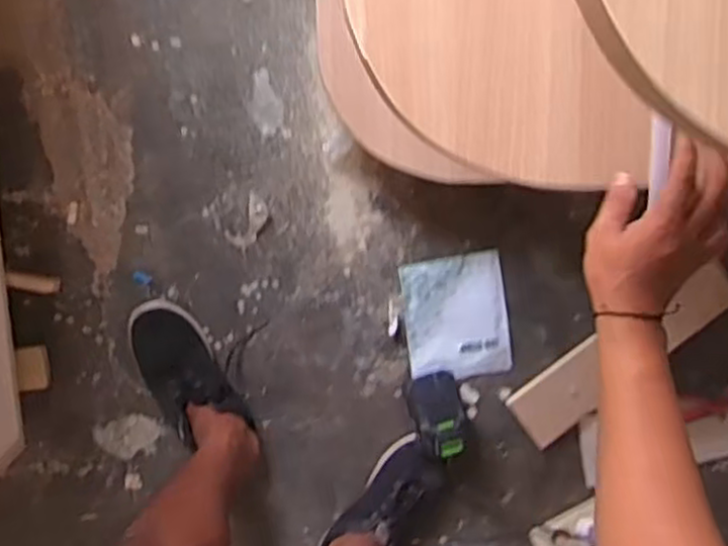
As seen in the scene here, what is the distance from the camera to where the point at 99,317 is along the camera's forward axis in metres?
1.083

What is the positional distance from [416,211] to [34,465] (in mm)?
679

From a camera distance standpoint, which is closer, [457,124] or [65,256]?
[457,124]

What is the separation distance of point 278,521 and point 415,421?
274mm

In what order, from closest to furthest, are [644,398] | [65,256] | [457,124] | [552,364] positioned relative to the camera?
[644,398], [457,124], [65,256], [552,364]

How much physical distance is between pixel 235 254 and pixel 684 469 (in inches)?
28.63

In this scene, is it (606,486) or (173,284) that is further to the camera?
(173,284)

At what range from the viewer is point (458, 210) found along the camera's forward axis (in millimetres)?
1129

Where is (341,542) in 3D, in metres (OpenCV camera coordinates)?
(-0.034, 0.406, 1.127)

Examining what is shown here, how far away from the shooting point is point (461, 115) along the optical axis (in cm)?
62.0

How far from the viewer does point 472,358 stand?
1.171 m

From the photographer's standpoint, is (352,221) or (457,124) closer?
(457,124)

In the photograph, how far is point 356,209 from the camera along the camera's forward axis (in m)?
1.107

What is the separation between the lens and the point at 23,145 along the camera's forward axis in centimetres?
103.1

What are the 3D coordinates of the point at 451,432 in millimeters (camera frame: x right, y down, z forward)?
(129, 236, 1106)

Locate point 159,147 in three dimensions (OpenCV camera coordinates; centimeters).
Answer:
(-29.0, -17.9, 105.7)

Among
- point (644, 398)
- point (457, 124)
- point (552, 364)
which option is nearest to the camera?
point (644, 398)

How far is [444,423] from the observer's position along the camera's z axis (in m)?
1.103

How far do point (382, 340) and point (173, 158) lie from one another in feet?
1.345

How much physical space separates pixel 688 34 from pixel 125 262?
0.879 meters

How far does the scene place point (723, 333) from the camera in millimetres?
1251

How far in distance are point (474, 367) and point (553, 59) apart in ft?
2.107

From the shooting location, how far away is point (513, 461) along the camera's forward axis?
1200 mm
